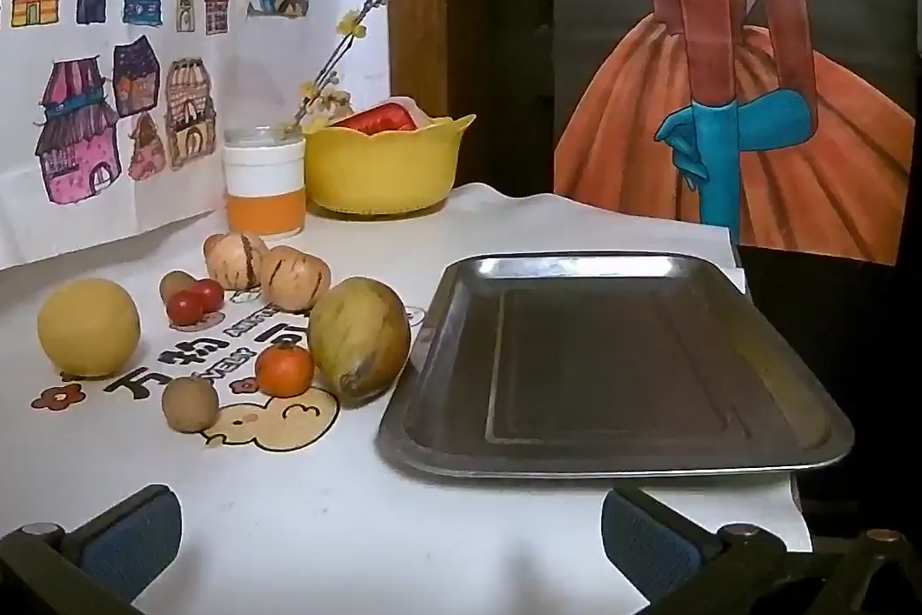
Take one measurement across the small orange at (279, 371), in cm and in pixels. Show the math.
True size ≈ 3.0 cm
Edge pixels: (255, 371), (314, 371)
Size in the image = 314 - 255 = 59 px
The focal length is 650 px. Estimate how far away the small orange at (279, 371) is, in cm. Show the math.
Distance from the camera = focal length * true size / size in the image = 650 * 3.0 / 59 = 33.1 cm
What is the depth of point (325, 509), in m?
0.239
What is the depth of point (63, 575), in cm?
7.2
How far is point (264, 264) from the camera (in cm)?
42.7
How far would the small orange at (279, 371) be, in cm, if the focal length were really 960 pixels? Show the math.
Distance from the camera = focal length * true size / size in the image = 960 * 3.0 / 59 = 48.8 cm
